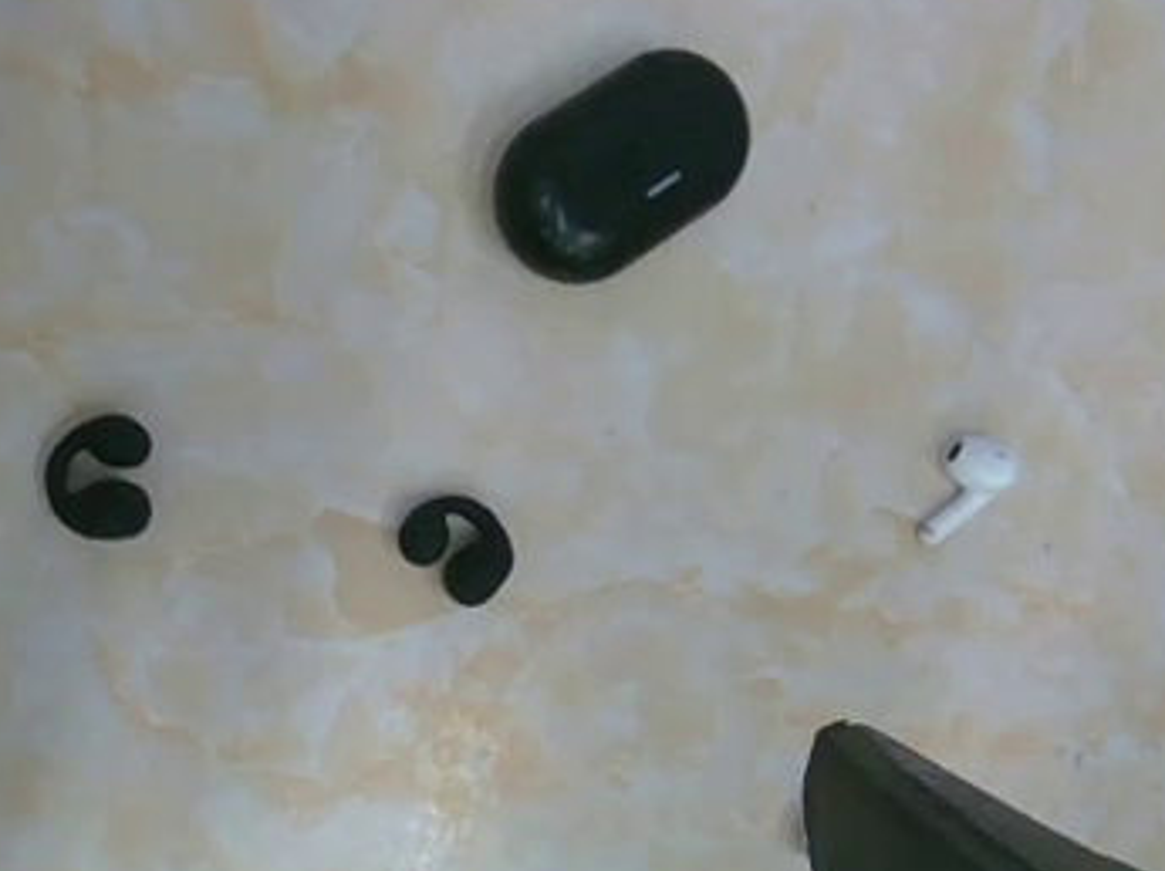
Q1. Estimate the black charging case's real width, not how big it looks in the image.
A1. 37 millimeters

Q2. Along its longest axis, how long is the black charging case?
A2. 66 millimeters

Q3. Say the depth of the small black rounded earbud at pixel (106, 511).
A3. 309 millimeters

